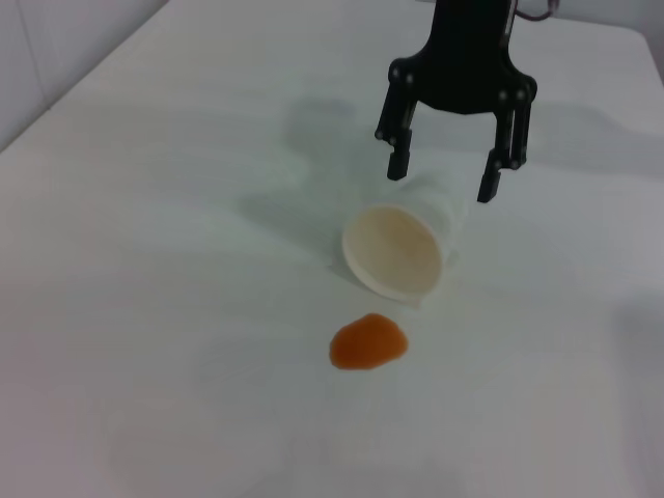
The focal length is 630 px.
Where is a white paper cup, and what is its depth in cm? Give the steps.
Position in the image: (397, 244)
Opposite edges: (376, 203), (443, 270)
Apparent span = sqrt((443 - 376)^2 + (270 - 203)^2) = 95 px
True span: about 6.7 cm
Distance = focal length * true span / apparent span = 630 * 6.7 / 95 = 44.4 cm
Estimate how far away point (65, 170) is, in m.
0.53
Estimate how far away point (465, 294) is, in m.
0.45
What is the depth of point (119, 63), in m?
0.68
